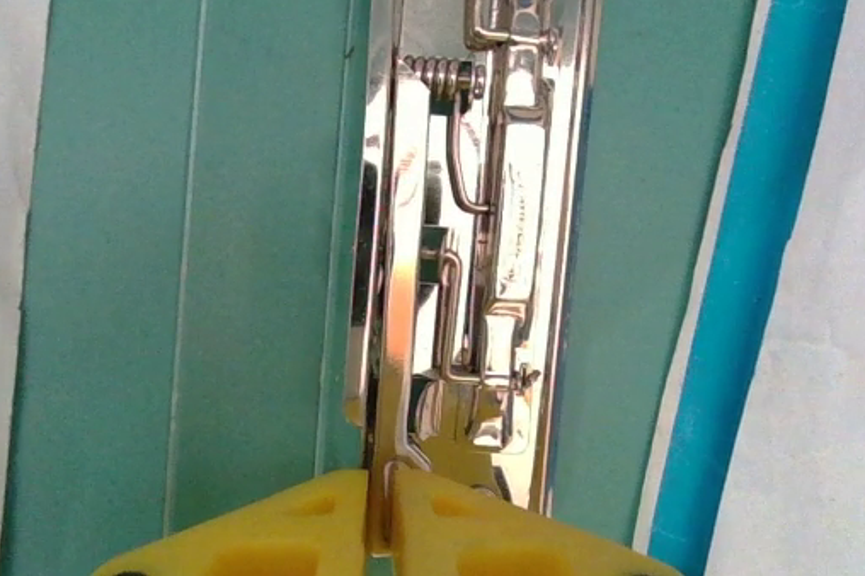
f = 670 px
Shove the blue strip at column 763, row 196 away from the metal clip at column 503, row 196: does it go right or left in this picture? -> Right
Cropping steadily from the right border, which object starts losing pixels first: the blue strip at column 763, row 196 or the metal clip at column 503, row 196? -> The blue strip
